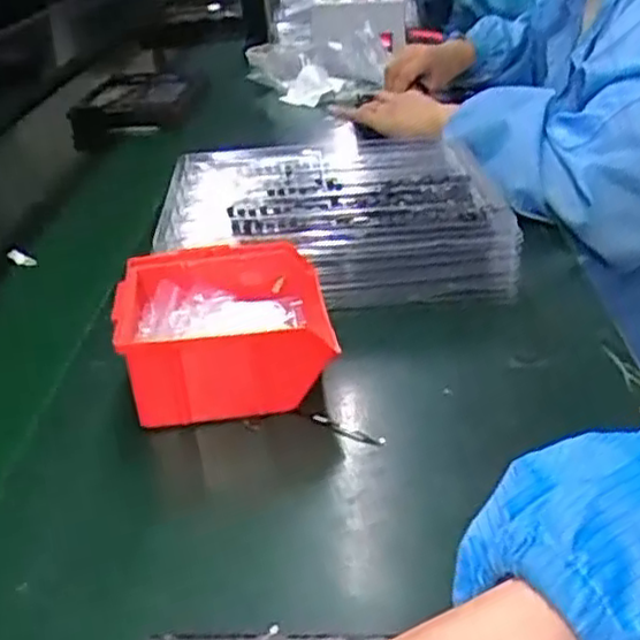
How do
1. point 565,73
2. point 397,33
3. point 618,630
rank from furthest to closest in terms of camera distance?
1. point 397,33
2. point 565,73
3. point 618,630

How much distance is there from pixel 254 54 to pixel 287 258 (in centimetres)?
79.6

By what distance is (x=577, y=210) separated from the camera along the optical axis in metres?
0.69

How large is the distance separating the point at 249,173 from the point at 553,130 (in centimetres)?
28.2

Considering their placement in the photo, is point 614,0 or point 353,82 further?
point 353,82

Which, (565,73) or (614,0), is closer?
(614,0)

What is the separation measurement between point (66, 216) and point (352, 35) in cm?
51.4

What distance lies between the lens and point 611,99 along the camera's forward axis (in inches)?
27.69

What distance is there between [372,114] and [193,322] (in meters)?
0.43

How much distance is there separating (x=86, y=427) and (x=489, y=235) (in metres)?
0.32

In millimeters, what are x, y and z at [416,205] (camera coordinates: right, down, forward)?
(78, -93, 636)

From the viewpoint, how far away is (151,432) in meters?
0.50

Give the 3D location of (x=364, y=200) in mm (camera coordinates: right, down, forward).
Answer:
(36, -98, 645)

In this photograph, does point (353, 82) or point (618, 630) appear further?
point (353, 82)

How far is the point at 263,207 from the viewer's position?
2.140ft

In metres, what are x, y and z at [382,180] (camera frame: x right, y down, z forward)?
(0.054, -0.121, 0.683)

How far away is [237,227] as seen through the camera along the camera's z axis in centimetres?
61.8

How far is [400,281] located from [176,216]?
192 mm

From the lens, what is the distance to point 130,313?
21.21 inches

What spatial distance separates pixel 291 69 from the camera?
120.4 centimetres

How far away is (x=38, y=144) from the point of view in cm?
120.0

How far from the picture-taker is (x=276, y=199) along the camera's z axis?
0.66 meters

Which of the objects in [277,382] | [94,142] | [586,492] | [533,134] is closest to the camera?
[586,492]
